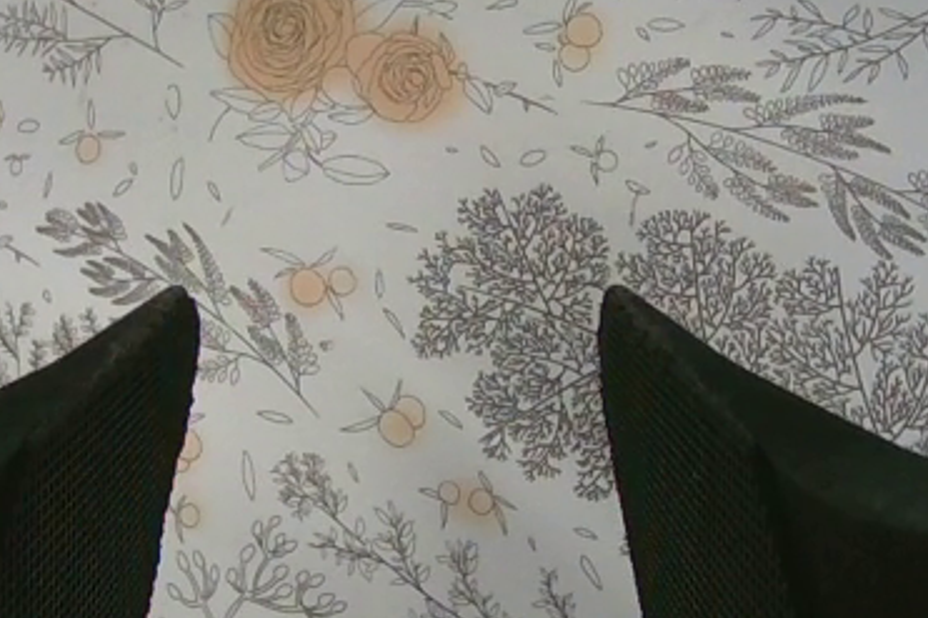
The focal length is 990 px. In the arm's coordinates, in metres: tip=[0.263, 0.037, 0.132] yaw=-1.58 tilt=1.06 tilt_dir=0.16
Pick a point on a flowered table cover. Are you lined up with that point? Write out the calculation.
Flowered table cover: at (811, 53)
Where the gripper would land if lowered vertically: (537, 326)
Gap right in the image: about 0.072 m
Gap up in the image: about 0.069 m
Image right, in the arm's axes = (cos(yaw), sin(yaw)) = (cos(-1.58), sin(-1.58)) = (-0.009, -1.000)
Image up, in the arm's axes = (-sin(yaw), cos(yaw)) = (1.000, -0.009)
Move = gap right * image right + gap up * image up = 0.072 * (-0.009, -1.000) + 0.069 * (1.000, -0.009) = (0.068, -0.073) m
Target = tip + move = (0.263, 0.037) + (0.068, -0.073) = (0.331, -0.036) m
Length of the move = sqrt(0.068^2 + (-0.073)^2) = 0.100 m
Lined up (within 0.02 m)? 0.100 >= 0.02, so no
